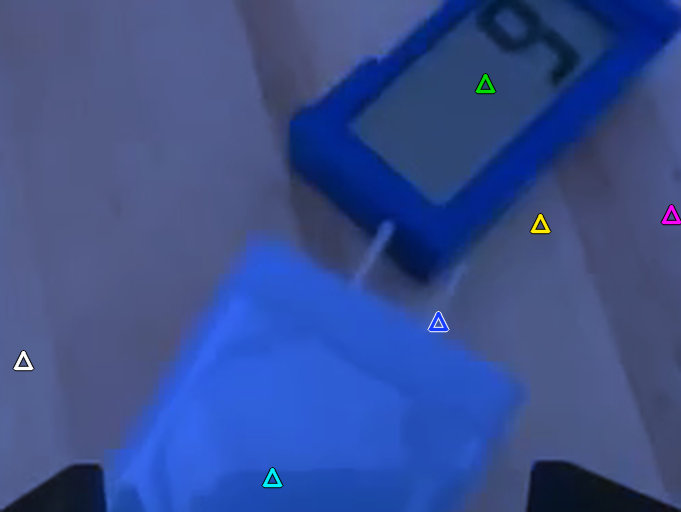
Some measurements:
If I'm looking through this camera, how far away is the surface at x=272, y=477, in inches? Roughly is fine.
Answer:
5 inches
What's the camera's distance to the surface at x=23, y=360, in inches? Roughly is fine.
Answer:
6 inches
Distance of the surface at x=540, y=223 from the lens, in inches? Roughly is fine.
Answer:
6 inches
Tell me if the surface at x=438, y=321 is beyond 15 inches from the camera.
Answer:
nope
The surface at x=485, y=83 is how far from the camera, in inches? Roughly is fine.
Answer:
6 inches
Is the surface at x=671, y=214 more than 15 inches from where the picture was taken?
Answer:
nope
